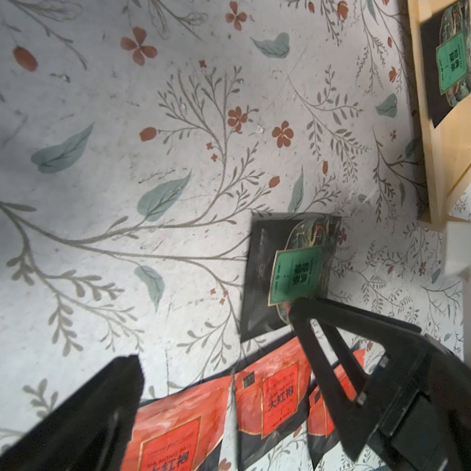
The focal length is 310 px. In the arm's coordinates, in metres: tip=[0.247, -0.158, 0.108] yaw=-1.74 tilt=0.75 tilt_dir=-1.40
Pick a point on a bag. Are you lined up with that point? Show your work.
Bag: at (271, 384)
Where the gripper would land if lowered straight down: (163, 265)
Gap right in the image ≈ 0.070 m
Gap up in the image ≈ -0.112 m
Image right, in the arm's axes = (cos(yaw), sin(yaw)) = (cos(-1.74), sin(-1.74)) = (-0.168, -0.986)
Image up, in the arm's axes = (-sin(yaw), cos(yaw)) = (0.986, -0.168)
Move = gap right × image right + gap up × image up = 0.070 × (-0.168, -0.986) + (-0.112) × (0.986, -0.168) = (-0.122, -0.050) m
Goal = tip + move = (0.247, -0.158) + (-0.122, -0.050) = (0.125, -0.208) m
Length of the move = √((-0.122)² + (-0.050)²) = 0.132 m
Lined up (within 0.02 m)? 0.132 ≥ 0.02, so no
